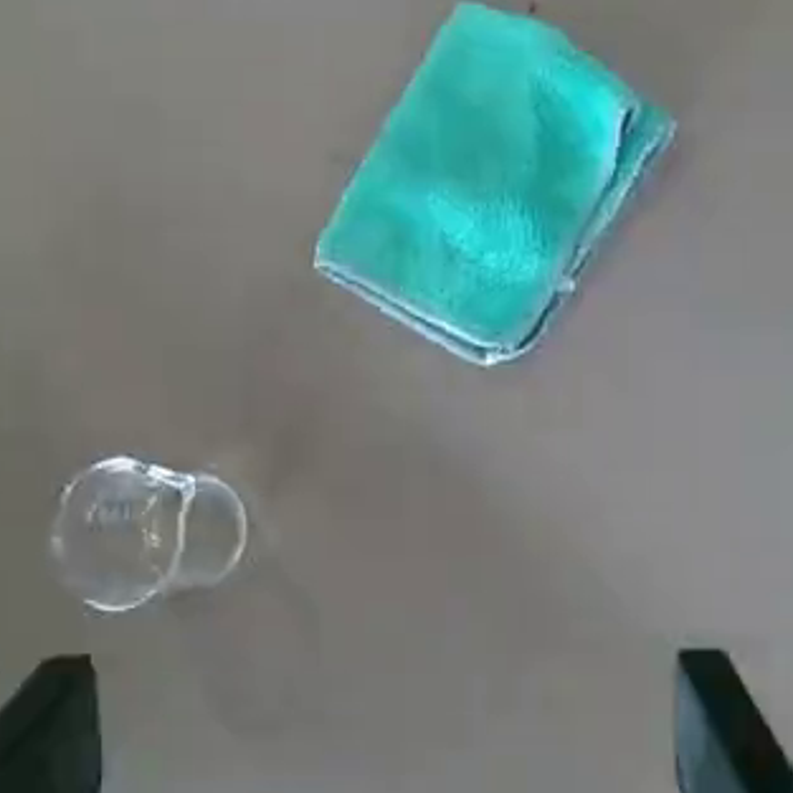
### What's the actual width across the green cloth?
roughly 11.4 cm

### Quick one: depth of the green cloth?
roughly 44.6 cm

